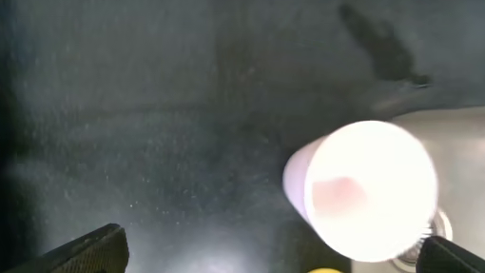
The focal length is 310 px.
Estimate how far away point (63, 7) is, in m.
0.205
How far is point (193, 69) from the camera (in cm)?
22.6
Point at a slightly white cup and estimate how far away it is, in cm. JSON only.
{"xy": [370, 221], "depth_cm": 19.2}
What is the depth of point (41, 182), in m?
0.203
